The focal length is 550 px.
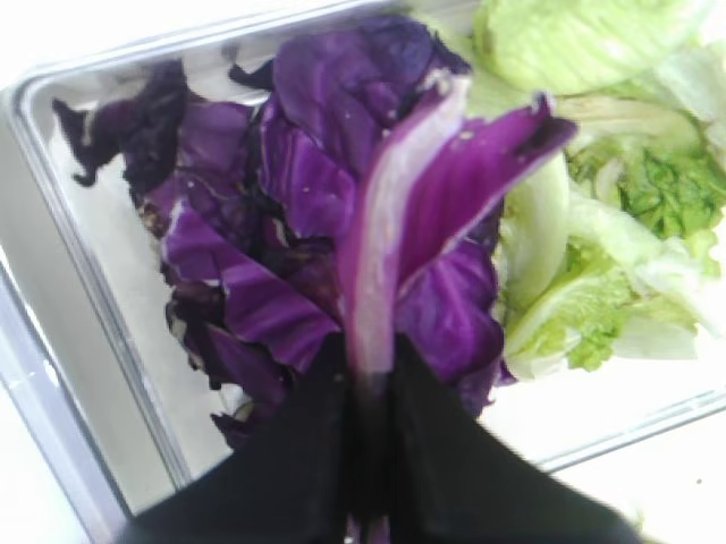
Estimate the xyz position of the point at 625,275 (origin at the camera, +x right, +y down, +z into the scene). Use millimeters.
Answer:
(79, 9, 168)

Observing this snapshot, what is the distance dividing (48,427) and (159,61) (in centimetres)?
12.7

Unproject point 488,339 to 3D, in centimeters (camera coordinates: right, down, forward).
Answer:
(3.5, 2.6, 15.7)

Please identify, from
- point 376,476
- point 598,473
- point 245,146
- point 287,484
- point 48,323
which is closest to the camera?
point 287,484

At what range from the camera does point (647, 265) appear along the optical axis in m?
0.17

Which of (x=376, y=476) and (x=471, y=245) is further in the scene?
(x=471, y=245)

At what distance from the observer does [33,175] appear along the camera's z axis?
15.3cm

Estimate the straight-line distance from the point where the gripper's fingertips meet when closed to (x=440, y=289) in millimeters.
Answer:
43

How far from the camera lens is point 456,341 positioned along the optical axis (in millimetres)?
159

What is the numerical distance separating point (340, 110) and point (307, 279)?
4.7cm

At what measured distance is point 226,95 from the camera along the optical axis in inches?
6.17

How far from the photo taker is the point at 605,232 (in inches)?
6.50

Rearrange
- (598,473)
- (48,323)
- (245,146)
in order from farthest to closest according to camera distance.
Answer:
1. (598,473)
2. (48,323)
3. (245,146)

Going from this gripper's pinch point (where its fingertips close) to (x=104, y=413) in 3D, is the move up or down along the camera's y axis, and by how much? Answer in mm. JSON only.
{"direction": "down", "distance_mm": 26}

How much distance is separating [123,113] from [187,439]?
11.3 centimetres

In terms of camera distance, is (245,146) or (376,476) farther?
(245,146)

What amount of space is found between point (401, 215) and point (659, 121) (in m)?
0.10

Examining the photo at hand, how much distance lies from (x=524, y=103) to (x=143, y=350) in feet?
0.45

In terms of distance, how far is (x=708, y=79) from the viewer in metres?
0.16

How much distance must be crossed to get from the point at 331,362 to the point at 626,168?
0.370 feet

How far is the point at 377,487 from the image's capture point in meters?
0.10

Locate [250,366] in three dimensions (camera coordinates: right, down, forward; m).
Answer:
(-0.033, 0.035, 0.160)

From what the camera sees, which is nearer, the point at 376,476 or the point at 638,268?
the point at 376,476

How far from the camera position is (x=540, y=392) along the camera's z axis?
21.1 cm

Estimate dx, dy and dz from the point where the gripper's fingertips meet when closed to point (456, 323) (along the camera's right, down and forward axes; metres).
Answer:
(0.025, -0.006, 0.037)

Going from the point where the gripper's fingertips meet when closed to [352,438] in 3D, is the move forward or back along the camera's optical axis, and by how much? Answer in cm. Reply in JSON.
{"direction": "back", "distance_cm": 2.0}

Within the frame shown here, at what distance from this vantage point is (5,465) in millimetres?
179
